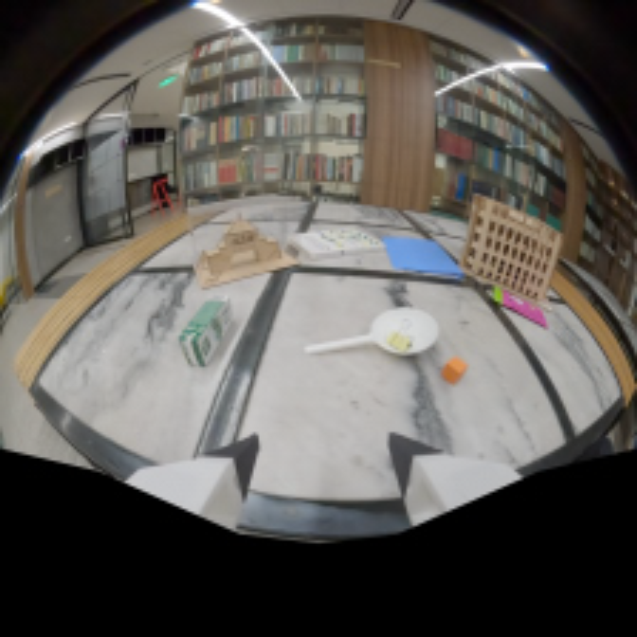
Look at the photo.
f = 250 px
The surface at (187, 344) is 2 inches above the table.
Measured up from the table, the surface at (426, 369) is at 0 inches.
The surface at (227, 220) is 5 inches above the table.
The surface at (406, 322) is 1 inch above the table.
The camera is 11 inches above the table.
